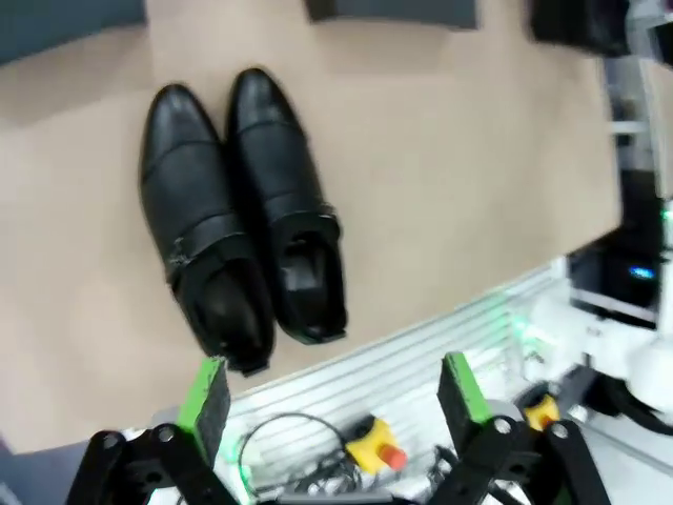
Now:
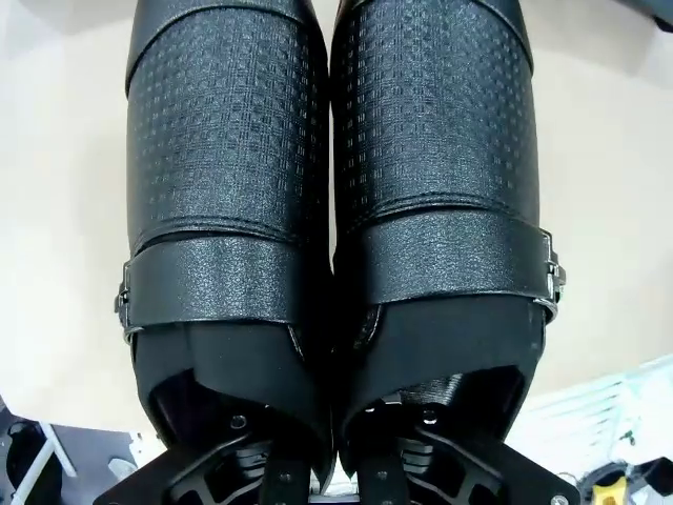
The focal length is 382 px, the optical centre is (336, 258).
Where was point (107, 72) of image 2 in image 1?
[60, 152]
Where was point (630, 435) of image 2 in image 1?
[534, 354]
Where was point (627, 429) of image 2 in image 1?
[529, 351]
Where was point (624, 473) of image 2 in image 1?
[547, 392]
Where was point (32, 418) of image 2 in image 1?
[35, 450]
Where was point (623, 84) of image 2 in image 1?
[426, 84]
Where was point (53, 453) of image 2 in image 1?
out of view
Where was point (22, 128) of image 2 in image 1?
out of view
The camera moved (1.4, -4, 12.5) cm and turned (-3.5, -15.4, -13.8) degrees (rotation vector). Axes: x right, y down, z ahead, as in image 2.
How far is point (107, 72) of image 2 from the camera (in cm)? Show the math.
In image 1: (60, 152)
Lens distortion: too large to triangulate
Depth by eye ~ 21.2 cm
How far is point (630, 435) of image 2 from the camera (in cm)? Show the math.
In image 1: (534, 354)
Lens distortion: too large to triangulate
Depth by eye ~ 51.6 cm
